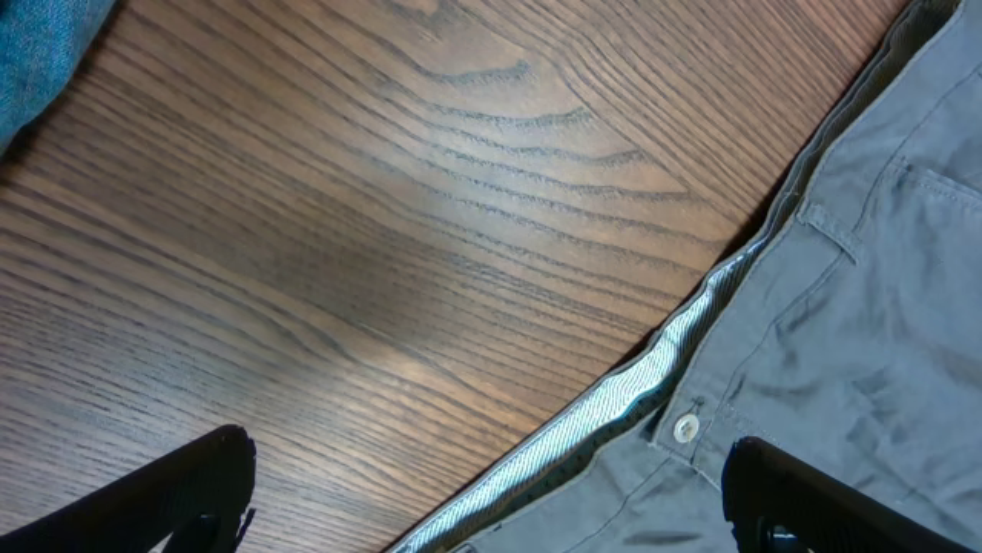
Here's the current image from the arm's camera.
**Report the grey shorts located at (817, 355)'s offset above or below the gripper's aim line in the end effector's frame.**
85 mm down

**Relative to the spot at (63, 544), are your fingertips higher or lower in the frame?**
higher

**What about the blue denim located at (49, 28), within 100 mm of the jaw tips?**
no

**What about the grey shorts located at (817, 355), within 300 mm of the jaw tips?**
yes

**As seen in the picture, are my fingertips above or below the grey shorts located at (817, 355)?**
below

